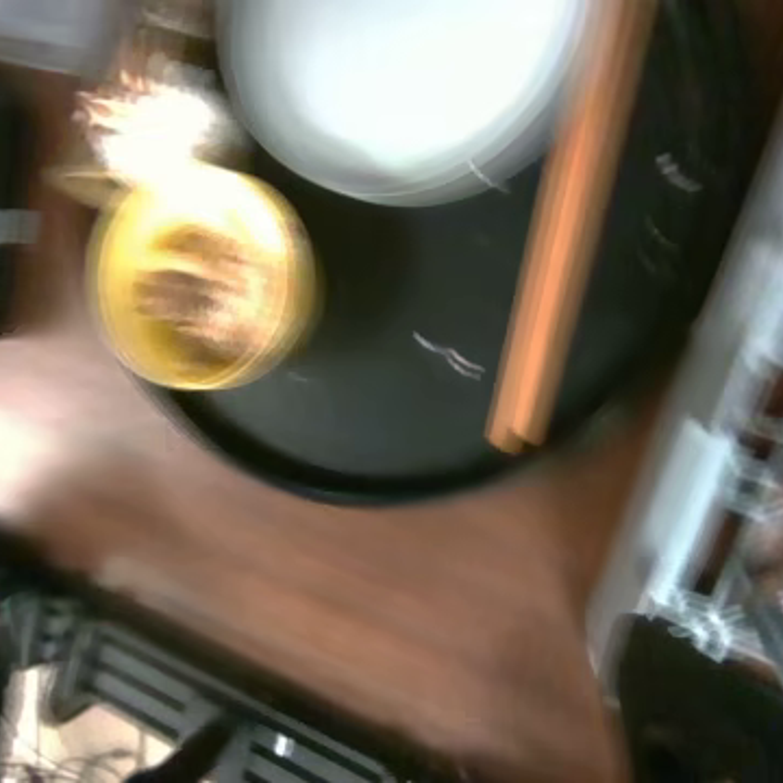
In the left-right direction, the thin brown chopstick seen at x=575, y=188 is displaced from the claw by 13.3 centimeters to the right.
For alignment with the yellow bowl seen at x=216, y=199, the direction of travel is left.
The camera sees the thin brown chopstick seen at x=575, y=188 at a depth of 34.4 centimeters.
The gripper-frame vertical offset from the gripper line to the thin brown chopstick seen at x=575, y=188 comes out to 1.8 centimeters up.
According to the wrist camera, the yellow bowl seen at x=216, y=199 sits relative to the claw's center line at 0.4 centimeters up.
